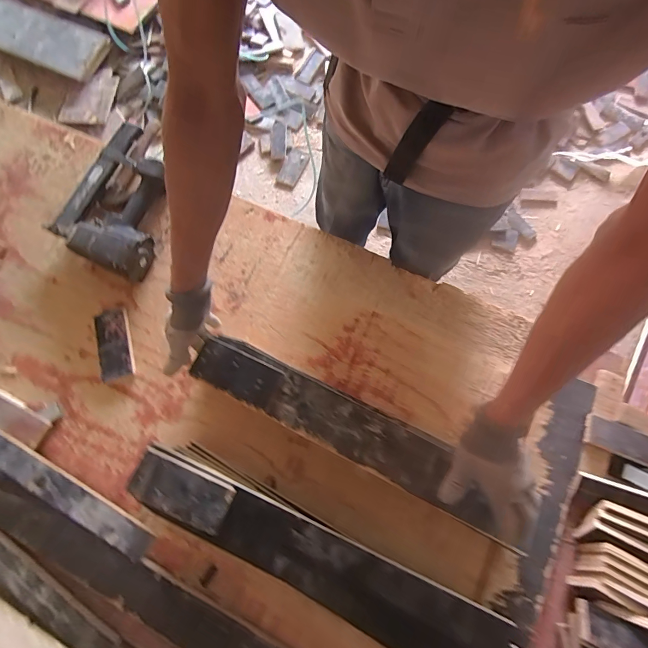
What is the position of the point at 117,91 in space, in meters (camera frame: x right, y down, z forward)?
(-0.985, -1.112, 1.655)

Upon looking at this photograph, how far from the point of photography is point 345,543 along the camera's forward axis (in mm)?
523

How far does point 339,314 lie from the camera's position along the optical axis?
0.709 metres

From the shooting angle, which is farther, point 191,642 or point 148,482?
point 191,642

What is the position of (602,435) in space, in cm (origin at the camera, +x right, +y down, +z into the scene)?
(46.4, 18.4, 60.4)

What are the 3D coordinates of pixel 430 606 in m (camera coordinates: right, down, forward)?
(0.146, 0.388, 0.506)

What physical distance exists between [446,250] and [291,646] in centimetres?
71.9

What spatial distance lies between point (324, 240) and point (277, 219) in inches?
4.45

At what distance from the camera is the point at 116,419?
671mm

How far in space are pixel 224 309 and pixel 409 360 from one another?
1.241 feet

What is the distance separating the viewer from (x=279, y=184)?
1524mm

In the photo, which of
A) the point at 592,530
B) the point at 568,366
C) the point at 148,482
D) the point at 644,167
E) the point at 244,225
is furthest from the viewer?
the point at 644,167

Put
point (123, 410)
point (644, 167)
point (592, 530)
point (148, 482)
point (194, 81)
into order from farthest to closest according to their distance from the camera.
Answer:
point (644, 167)
point (123, 410)
point (592, 530)
point (148, 482)
point (194, 81)

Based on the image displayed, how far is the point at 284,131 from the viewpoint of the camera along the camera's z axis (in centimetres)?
154.9

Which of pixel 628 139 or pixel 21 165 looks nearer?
pixel 21 165

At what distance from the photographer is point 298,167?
60.02 inches

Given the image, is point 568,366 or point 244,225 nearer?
point 568,366

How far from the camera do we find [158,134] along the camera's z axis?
0.820 meters

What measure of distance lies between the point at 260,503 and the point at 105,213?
2.156 feet

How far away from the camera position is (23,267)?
76.6 cm

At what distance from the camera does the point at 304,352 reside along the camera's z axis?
690 millimetres

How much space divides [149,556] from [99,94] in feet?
6.434

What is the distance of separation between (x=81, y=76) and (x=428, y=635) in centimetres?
233.0
